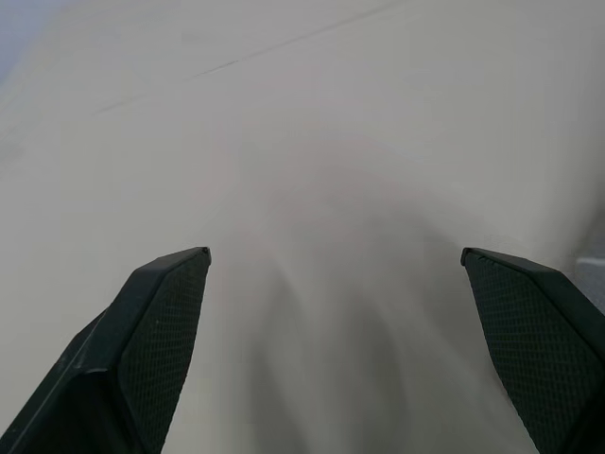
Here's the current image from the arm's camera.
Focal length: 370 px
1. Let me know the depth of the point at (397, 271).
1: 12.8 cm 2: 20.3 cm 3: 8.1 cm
1
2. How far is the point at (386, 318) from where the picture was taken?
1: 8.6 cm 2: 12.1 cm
2
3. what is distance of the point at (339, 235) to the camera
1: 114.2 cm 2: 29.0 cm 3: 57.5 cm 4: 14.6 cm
4
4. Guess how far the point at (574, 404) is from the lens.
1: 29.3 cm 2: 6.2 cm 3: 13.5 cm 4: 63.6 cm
2
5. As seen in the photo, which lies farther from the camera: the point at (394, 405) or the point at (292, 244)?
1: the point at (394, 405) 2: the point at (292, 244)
2
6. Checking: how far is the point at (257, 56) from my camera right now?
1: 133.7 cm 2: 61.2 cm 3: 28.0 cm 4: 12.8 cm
3
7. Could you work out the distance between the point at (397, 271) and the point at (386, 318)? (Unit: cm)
1.7 cm
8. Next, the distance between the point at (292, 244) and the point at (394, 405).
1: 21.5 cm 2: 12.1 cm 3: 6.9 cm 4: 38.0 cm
3
